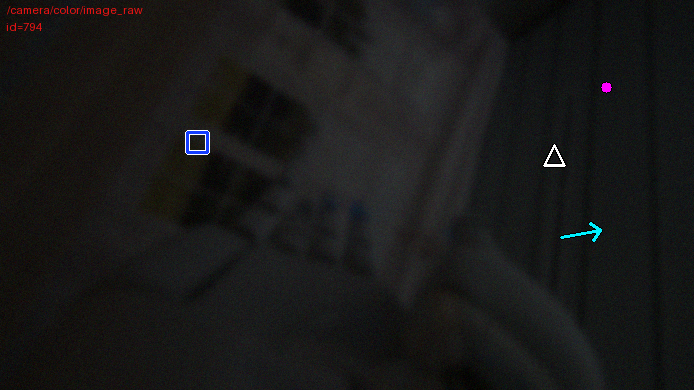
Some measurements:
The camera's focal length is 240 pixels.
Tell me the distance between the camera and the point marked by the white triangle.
131.2 centimeters
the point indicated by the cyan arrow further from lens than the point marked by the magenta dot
no
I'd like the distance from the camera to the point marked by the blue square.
48.7 centimeters
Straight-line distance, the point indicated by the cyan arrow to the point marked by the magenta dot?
72.1 centimeters
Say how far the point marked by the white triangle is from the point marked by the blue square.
164.4 centimeters
